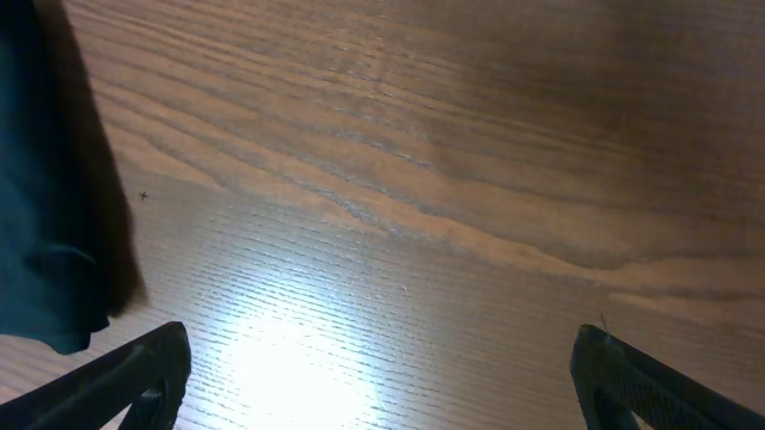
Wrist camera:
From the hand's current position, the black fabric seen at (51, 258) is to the left.
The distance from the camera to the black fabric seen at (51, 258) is 24.4 cm.
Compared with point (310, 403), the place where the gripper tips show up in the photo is higher.
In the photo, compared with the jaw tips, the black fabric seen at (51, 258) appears higher.
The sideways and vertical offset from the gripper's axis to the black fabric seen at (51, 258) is 20.9 cm left and 5.6 cm down.
